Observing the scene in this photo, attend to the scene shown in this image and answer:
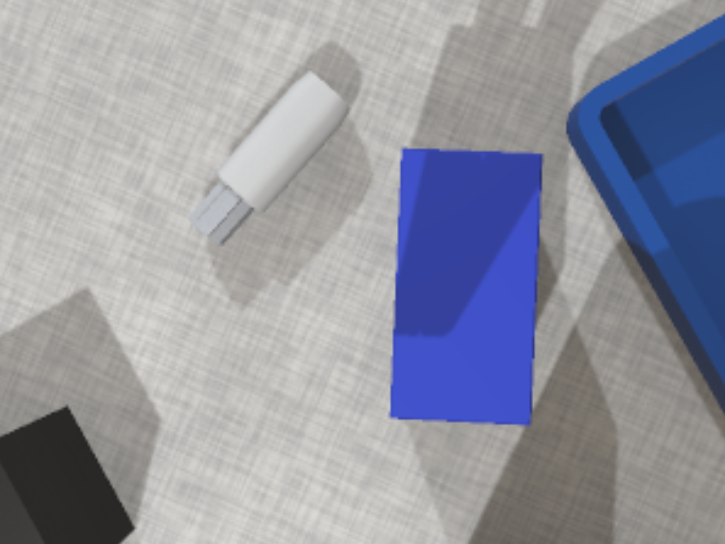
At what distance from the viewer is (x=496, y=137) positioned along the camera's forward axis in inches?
8.55

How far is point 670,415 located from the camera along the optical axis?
0.22m

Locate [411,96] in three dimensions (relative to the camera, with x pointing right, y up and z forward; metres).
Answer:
(0.015, 0.052, 0.218)

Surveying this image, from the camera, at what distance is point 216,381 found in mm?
224

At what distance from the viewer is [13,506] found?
185 millimetres

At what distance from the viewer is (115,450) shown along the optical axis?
22.7 centimetres

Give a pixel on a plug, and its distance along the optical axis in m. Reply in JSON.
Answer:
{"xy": [272, 157], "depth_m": 0.207}

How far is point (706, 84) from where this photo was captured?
21.0cm

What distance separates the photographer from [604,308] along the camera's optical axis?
0.22 meters

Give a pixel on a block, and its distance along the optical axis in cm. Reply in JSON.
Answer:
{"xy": [467, 286], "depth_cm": 17.6}

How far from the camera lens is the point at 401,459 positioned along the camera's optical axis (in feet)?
0.73
